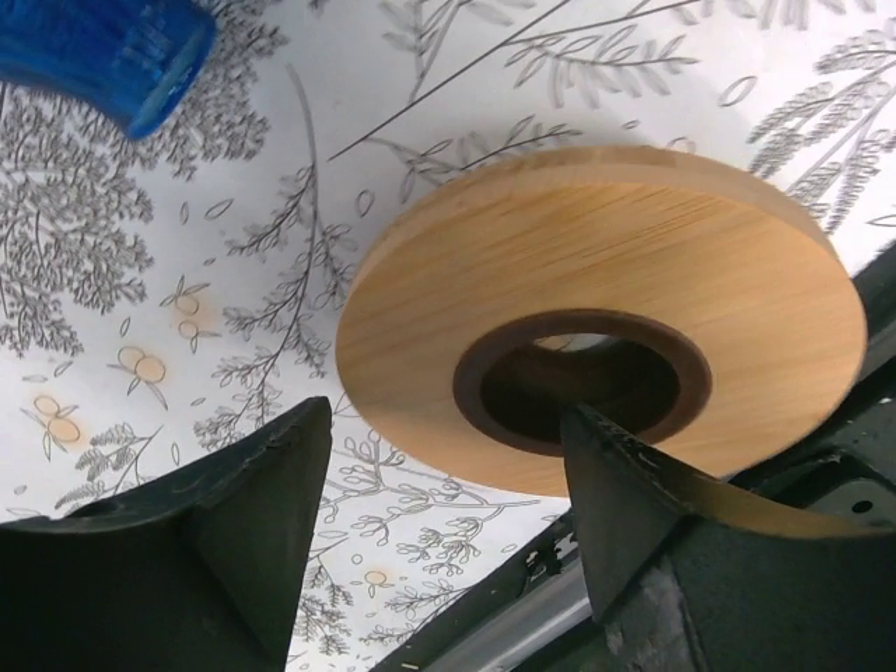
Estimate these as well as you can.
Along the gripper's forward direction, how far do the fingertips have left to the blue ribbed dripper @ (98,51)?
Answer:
2.0 cm
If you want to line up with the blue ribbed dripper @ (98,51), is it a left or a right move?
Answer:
Left
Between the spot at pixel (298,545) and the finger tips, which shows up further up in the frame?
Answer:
The finger tips
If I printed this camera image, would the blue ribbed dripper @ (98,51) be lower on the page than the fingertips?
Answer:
No
